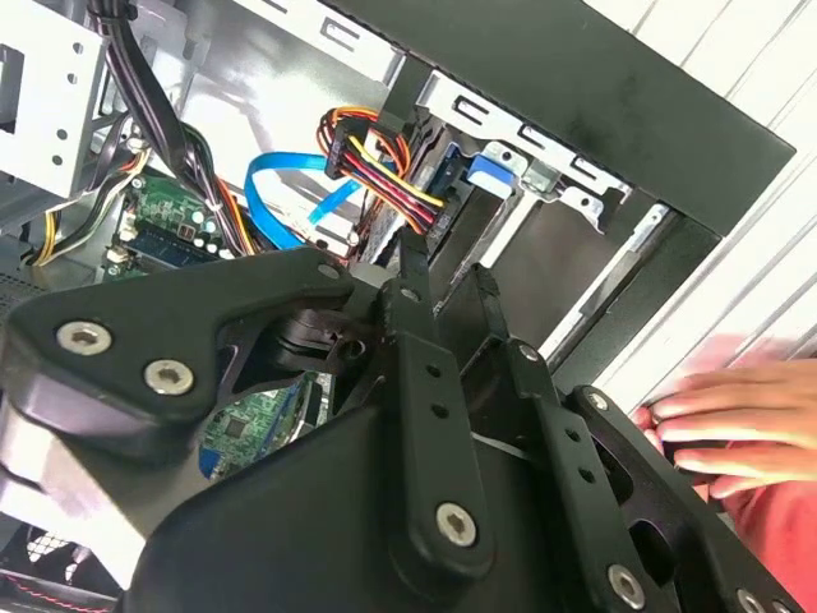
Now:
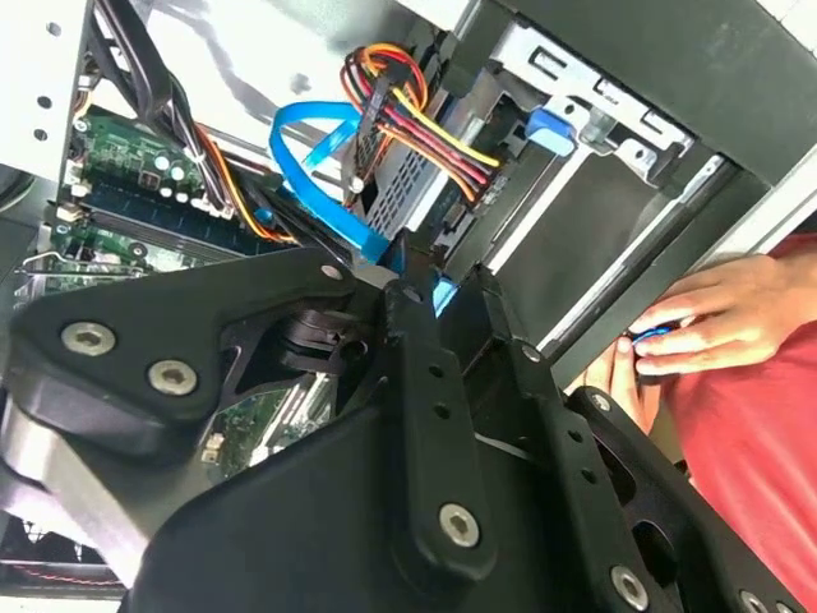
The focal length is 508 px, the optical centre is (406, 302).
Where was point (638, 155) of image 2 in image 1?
[584, 202]
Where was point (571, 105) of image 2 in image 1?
[507, 152]
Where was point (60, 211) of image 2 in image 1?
[110, 253]
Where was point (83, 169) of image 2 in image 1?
[135, 219]
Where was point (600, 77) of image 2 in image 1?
[522, 123]
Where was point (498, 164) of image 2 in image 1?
[442, 204]
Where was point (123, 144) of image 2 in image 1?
[169, 201]
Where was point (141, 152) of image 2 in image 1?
[183, 208]
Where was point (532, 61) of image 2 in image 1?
[456, 108]
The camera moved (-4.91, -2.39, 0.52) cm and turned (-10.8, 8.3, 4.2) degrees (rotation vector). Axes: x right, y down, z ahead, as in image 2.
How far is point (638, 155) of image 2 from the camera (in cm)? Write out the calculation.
Same point in image 1: (584, 202)
Lens distortion: small
Corrected for the turn = (584, 202) rotated by (10.8, -8.3, -4.2) degrees = (501, 93)
Parallax in x = 501 - 638 = -137 px
Pixels from centre = 501 - 406 = 95 px
Depth = (focal length · move right - pixels from centre · move ahead) / parallax = (508 · (-4.91) - 95 · 0.52) / (-137) = (-2494.28 - 49.4) / (-137) = -2543.68 / (-137) = 18.6 cm
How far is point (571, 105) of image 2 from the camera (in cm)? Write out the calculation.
Same point in image 1: (507, 152)
Lens distortion: small
Corrected for the turn = (507, 152) rotated by (10.8, -8.3, -4.2) degrees = (421, 39)
Parallax in x = 421 - 571 = -150 px
Pixels from centre = 421 - 406 = 15 px
Depth = (focal length · move right - pixels from centre · move ahead) / parallax = (508 · (-4.91) - 15 · 0.52) / (-150) = (-2494.28 - 7.8) / (-150) = -2502.08 / (-150) = 16.7 cm
